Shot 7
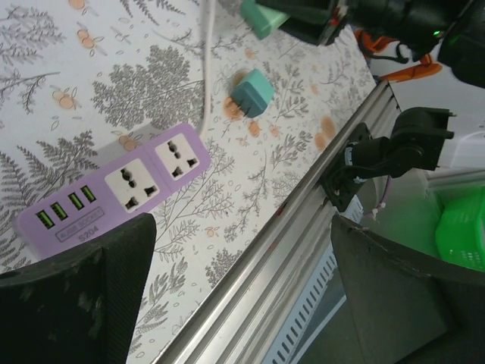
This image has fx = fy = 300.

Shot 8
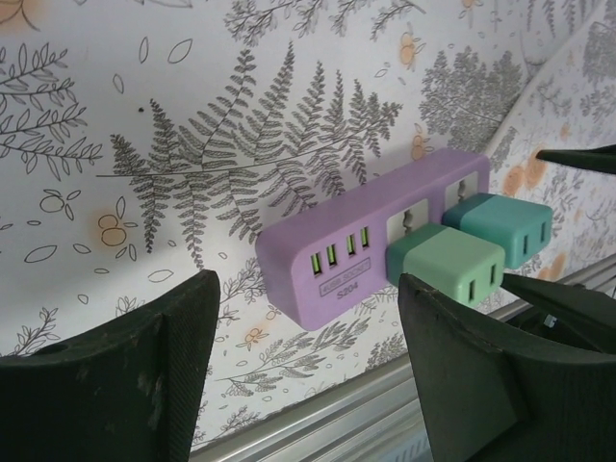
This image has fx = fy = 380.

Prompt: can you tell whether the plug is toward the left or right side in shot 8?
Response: right

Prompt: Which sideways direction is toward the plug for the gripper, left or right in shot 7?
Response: left

